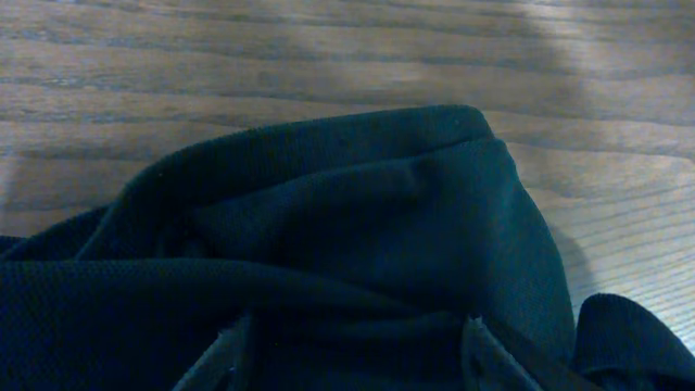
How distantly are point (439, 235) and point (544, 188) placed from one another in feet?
0.208

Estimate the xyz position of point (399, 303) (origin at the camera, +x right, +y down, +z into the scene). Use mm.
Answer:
(15, 32, 106)

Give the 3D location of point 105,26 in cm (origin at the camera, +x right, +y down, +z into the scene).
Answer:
(-7.2, -5.0, 10.2)

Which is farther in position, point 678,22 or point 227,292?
point 678,22

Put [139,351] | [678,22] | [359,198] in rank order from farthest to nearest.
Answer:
[678,22]
[359,198]
[139,351]

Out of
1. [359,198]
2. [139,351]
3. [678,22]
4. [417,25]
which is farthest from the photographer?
[678,22]

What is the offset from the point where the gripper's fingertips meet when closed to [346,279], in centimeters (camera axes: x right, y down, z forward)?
(0.0, -0.8, 1.3)

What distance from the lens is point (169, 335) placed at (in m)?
0.087

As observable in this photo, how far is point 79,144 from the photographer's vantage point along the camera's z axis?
0.100 meters

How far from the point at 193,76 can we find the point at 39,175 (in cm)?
5.1

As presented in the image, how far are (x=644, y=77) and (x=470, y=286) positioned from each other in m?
0.140

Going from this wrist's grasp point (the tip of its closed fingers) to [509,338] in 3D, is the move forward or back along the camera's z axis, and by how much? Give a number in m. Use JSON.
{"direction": "back", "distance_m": 0.023}

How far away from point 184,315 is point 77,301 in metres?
0.023

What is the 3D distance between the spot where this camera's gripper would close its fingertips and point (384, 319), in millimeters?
14

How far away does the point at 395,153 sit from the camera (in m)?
0.119

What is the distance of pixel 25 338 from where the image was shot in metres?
0.076

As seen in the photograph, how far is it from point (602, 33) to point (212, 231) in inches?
7.16

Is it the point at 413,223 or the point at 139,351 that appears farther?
the point at 413,223

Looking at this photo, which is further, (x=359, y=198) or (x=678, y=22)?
(x=678, y=22)

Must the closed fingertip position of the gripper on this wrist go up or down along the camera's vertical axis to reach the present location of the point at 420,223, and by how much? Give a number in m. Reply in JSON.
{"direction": "up", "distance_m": 0.025}

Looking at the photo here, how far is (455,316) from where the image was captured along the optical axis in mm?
107

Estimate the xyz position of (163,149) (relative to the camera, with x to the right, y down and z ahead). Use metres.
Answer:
(-0.057, -0.014, 0.106)

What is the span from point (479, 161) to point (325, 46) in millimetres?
66

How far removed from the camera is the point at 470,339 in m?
0.088

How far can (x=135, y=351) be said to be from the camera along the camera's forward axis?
85mm

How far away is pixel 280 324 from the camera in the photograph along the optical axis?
0.323 ft

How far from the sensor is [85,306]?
79 mm
